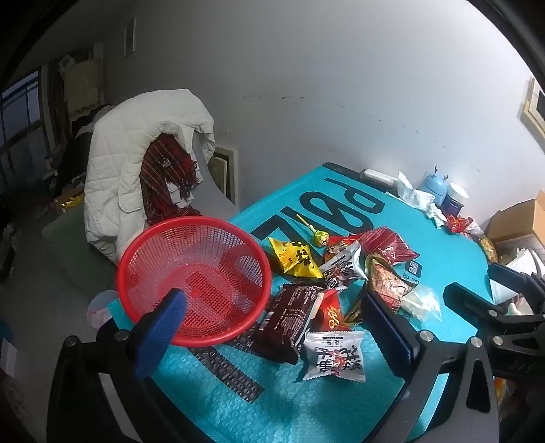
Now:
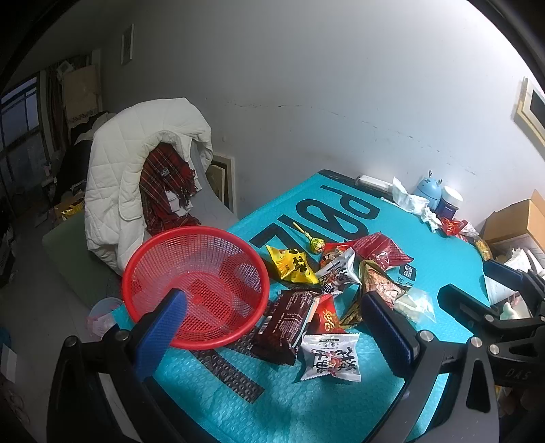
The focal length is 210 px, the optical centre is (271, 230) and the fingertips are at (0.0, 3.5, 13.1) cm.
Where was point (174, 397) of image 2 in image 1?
[171, 395]
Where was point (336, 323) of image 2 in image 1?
[340, 320]
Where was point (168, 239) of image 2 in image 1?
[166, 229]
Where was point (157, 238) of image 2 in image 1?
[154, 228]
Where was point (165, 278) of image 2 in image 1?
[162, 270]
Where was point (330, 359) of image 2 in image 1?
[334, 358]
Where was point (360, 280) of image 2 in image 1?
[366, 275]
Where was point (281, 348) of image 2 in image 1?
[283, 346]
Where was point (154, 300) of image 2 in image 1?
[150, 293]
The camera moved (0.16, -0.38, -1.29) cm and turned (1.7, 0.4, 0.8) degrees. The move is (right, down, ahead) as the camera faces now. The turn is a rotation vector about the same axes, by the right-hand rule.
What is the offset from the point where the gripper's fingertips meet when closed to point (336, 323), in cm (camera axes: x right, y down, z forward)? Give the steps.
In image 1: (340, 320)
Lens distortion: too large to triangulate
Depth ≈ 22.8 cm
Right of the camera ≈ 7.8 cm
Down from the camera ≈ 11.3 cm
Offset = (right, down, depth) − fingertips = (7.8, 11.3, 22.8) − (0.0, 3.5, 13.1) = (7.8, 7.8, 9.7) cm
Between the fingers? no
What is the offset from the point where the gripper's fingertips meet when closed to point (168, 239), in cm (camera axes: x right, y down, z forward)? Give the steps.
In image 1: (166, 229)
Lens distortion: small
Without the rotation = (166, 229) rotated by (-1.7, -0.4, -0.8) degrees = (164, 237)
Disparity in x = 164 − 168 = -4 px, too small to triangulate
Depth ≈ 27.3 cm
Right of the camera ≈ -14.8 cm
Down from the camera ≈ 1.2 cm
Offset = (right, down, depth) − fingertips = (-14.8, 1.2, 27.3) − (0.0, 3.5, 13.1) = (-14.8, -2.3, 14.2) cm
Between the fingers? no
